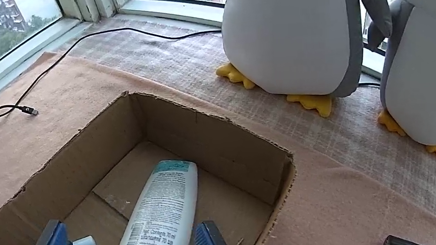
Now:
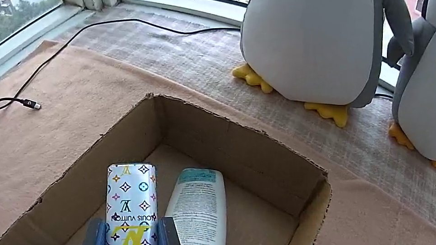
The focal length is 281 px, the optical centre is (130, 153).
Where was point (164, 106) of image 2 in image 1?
[140, 103]
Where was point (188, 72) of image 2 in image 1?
[174, 74]
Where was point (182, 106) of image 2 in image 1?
[154, 101]
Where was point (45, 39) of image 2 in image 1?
[45, 51]
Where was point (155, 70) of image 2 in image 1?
[143, 74]
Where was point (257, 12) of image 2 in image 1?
[231, 10]
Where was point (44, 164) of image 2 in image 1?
[37, 163]
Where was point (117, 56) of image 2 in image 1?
[110, 63]
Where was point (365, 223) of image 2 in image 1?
[349, 211]
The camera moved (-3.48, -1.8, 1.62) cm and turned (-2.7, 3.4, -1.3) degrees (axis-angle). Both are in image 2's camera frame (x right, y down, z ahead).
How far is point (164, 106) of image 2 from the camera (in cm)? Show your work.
In image 1: (140, 103)
Lens distortion: small
Without the rotation = (140, 103) rotated by (2.7, -3.4, 1.3) degrees = (125, 89)
Parallax in x = 125 - 164 = -39 px
Pixels from centre = 125 - 130 = -5 px
Depth = (focal length * move right - pixels from centre * move ahead) / parallax = (281 * (-3.48) - (-5) * 1.62) / (-39) = (-977.88 - (-8.1)) / (-39) = -969.78 / (-39) = 24.9 cm
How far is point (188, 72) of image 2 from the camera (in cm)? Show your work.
In image 1: (174, 74)
Lens distortion: small
Without the rotation = (174, 74) rotated by (2.7, -3.4, 1.3) degrees = (159, 61)
Parallax in x = 159 - 188 = -29 px
Pixels from centre = 159 - 130 = 29 px
Depth = (focal length * move right - pixels from centre * move ahead) / parallax = (281 * (-3.48) - 29 * 1.62) / (-29) = (-977.88 - 46.98) / (-29) = -1024.86 / (-29) = 35.3 cm
